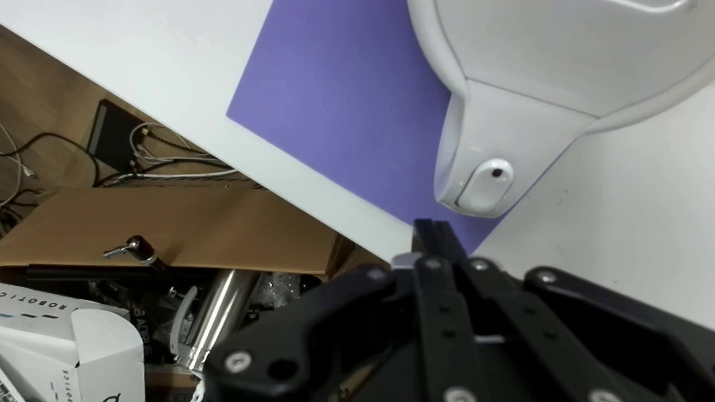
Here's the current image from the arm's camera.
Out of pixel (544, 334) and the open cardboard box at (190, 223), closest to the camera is pixel (544, 334).
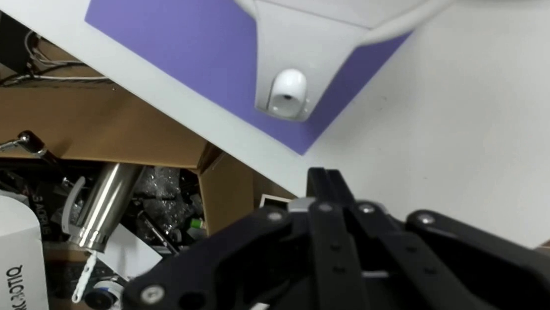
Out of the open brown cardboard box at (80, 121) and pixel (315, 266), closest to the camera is pixel (315, 266).
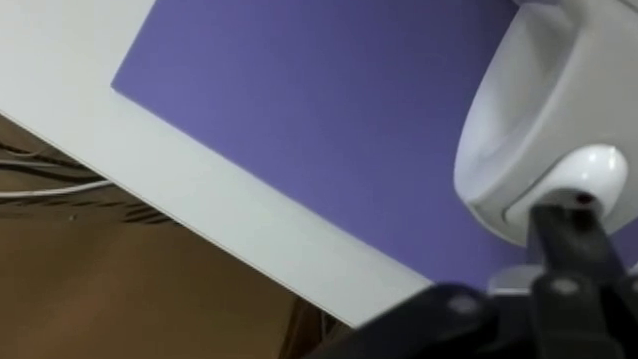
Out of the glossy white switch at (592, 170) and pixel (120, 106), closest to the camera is the glossy white switch at (592, 170).
